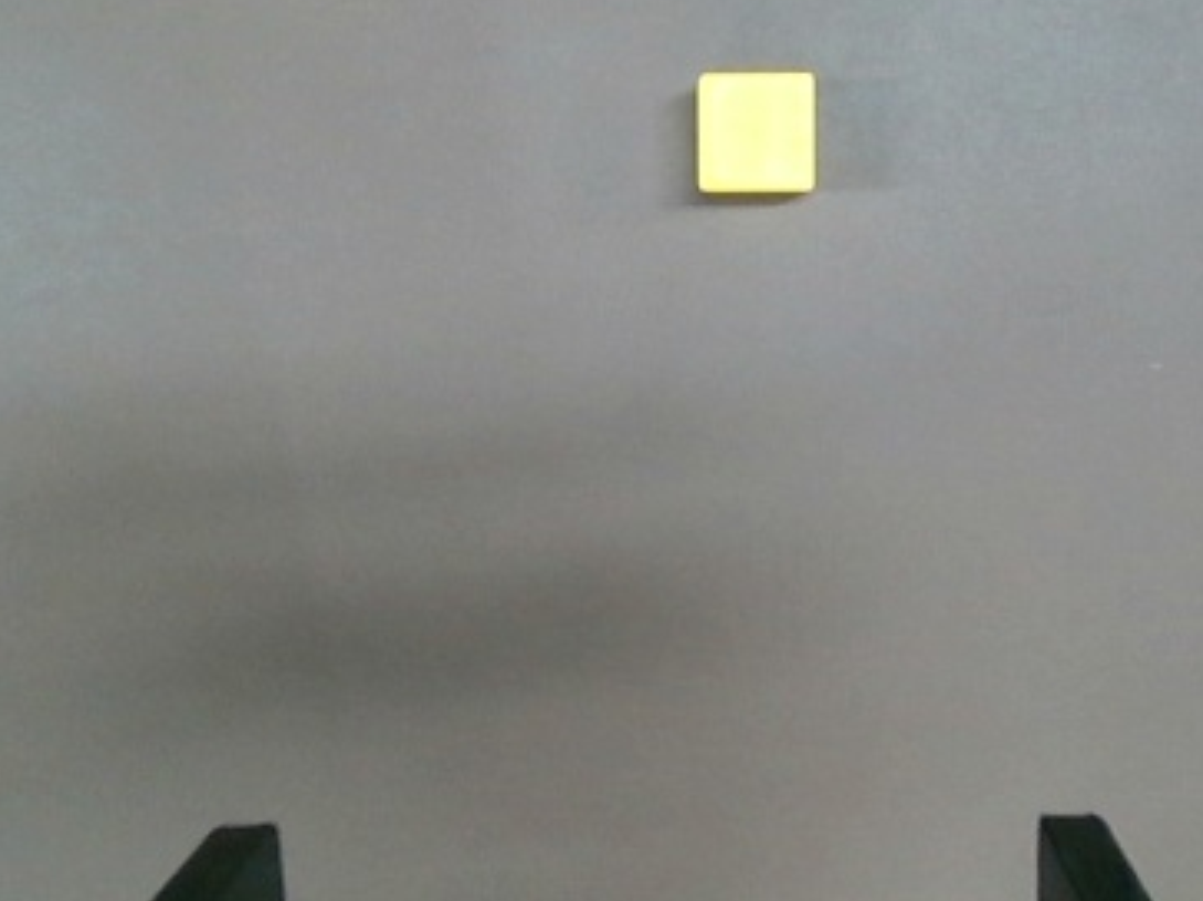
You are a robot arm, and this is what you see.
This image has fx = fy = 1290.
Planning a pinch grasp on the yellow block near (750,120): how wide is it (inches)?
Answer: 1.9 in
